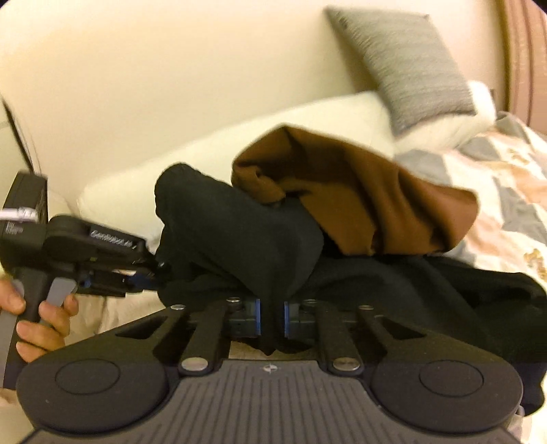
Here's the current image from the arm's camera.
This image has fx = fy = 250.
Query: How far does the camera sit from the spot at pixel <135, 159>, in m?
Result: 0.606
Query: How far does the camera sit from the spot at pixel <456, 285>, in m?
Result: 0.201
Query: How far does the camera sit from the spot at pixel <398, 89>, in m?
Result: 0.517
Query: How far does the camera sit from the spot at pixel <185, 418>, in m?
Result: 0.039
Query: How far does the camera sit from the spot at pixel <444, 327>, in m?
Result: 0.183
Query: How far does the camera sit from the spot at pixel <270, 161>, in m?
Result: 0.205
